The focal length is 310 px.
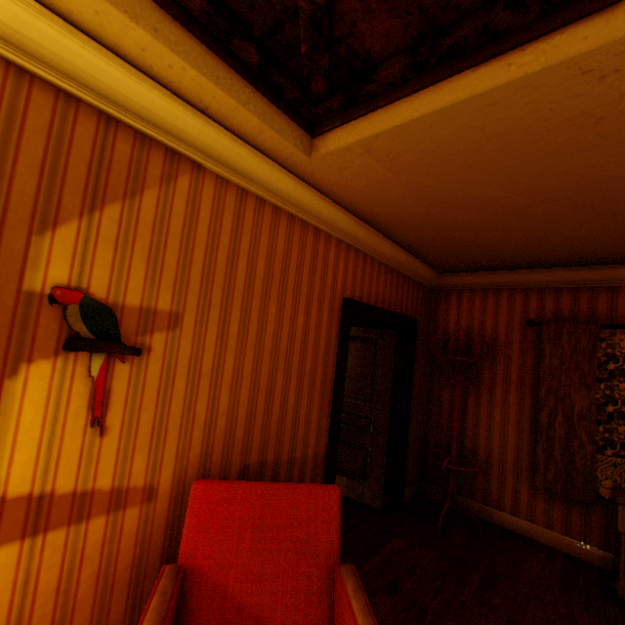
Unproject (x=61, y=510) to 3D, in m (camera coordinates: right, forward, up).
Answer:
(-1.14, 1.41, -0.89)

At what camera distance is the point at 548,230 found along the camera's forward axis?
279 cm

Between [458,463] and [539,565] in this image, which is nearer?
[539,565]

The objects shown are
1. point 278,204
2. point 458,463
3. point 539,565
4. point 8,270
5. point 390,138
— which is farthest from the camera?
point 458,463

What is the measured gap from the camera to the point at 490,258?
3.73 m

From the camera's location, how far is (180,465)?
1.83 m

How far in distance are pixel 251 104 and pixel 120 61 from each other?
609 mm

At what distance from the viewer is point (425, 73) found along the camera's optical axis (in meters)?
1.54

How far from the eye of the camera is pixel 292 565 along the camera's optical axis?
5.31 feet

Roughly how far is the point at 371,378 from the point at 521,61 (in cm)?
349

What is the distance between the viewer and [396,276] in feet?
12.7

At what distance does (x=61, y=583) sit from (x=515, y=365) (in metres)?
4.56

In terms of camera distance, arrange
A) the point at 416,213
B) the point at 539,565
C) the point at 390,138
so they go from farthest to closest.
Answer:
the point at 539,565 > the point at 416,213 > the point at 390,138

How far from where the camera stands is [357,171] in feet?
7.14

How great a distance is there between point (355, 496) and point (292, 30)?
15.1 ft

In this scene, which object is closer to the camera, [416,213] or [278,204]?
[278,204]

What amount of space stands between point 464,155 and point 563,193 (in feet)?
2.92

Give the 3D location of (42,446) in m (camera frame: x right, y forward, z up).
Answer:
(-1.17, 1.36, -0.58)

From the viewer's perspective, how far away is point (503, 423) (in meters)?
3.98

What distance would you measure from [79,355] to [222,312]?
78cm

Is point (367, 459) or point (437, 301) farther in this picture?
point (437, 301)

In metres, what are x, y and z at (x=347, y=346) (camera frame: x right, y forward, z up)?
(0.33, 2.96, -0.32)

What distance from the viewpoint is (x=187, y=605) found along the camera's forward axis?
4.85 ft
